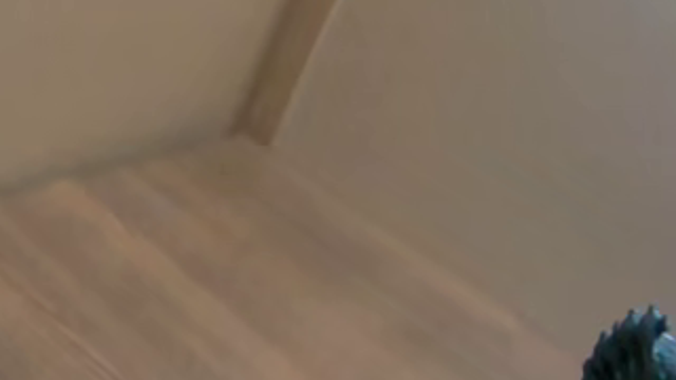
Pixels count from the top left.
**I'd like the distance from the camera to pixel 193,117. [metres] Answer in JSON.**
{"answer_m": 1.021}

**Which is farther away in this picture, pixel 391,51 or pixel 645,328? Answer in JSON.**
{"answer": "pixel 391,51"}

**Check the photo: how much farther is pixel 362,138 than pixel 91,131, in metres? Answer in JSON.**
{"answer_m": 0.216}

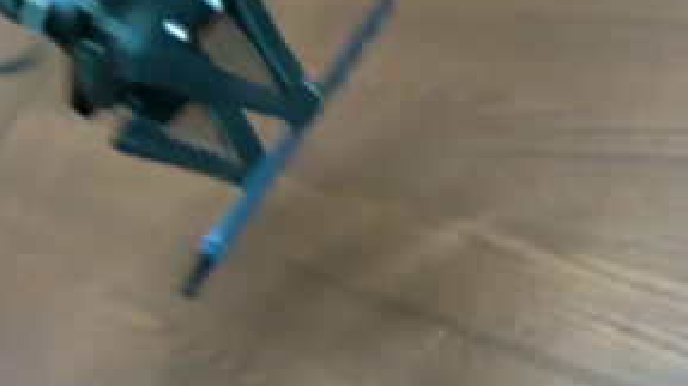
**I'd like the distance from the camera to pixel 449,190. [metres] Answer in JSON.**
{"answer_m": 0.613}

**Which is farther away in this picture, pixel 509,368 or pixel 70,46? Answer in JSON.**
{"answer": "pixel 509,368"}

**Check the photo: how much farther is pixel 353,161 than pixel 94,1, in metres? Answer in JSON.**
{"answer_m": 0.362}

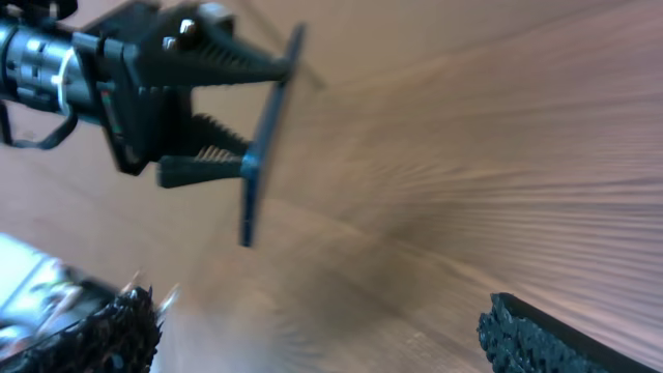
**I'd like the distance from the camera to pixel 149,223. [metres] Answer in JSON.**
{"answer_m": 0.838}

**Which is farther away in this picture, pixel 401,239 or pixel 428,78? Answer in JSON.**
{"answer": "pixel 428,78"}

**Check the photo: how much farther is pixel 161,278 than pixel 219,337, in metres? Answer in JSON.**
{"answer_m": 0.262}

